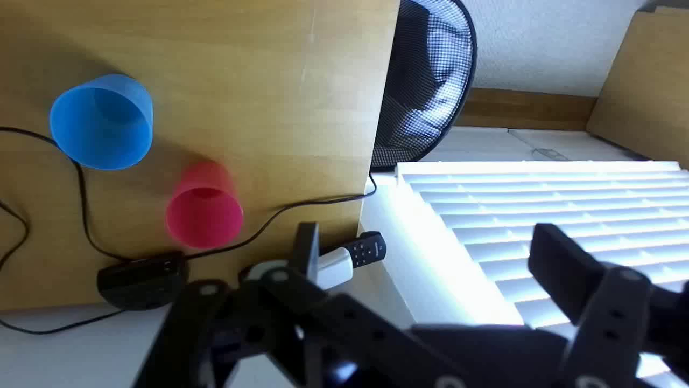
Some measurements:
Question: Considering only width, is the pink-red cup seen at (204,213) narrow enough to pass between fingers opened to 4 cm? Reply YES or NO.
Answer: NO.

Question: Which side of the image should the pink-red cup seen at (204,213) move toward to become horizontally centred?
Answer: right

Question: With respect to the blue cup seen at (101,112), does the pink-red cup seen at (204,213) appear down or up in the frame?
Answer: down

